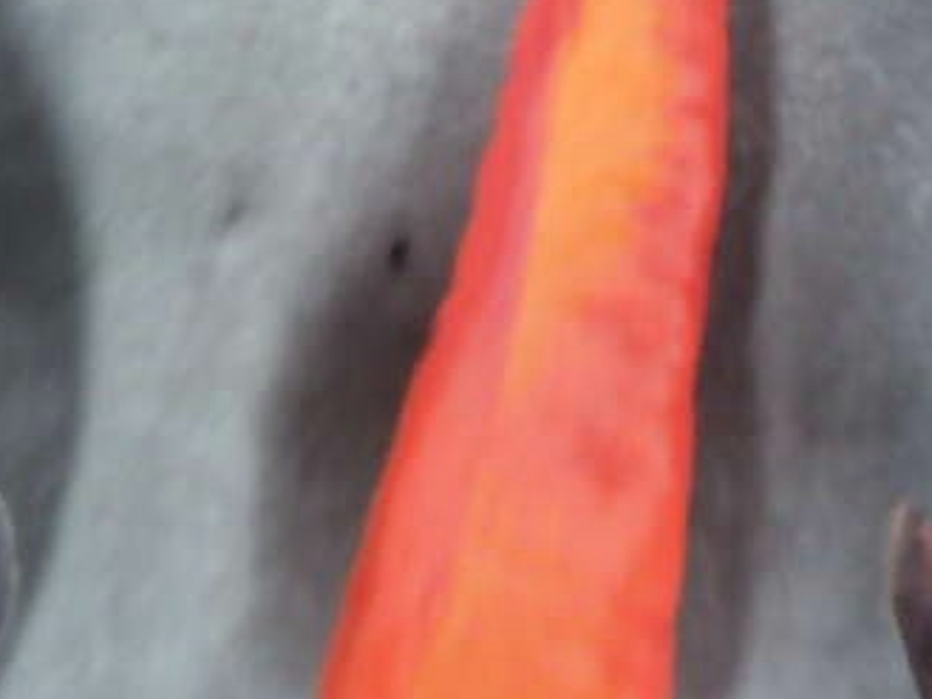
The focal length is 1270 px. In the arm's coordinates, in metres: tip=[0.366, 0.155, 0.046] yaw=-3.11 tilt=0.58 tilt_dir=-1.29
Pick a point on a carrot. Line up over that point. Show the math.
Carrot: at (553, 417)
Spot straight below the gripper: (458, 542)
Offset right in the picture ≈ 0.009 m
Offset up in the picture ≈ 0.014 m
Picture right, in the arm's axes = (cos(yaw), sin(yaw)) = (cos(-3.11), sin(-3.11)) = (-1.000, -0.032)
Picture up, in the arm's axes = (-sin(yaw), cos(yaw)) = (0.032, -1.000)
Move = offset right * picture right + offset up * picture up = 0.009 * (-1.000, -0.032) + 0.014 * (0.032, -1.000) = (-0.009, -0.014) m
New position = tip + move = (0.366, 0.155) + (-0.009, -0.014) = (0.357, 0.141) m
Length of the move = sqrt((-0.009)^2 + (-0.014)^2) = 0.017 m
Lined up already (within 0.02 m)? 0.017 < 0.02, so yes
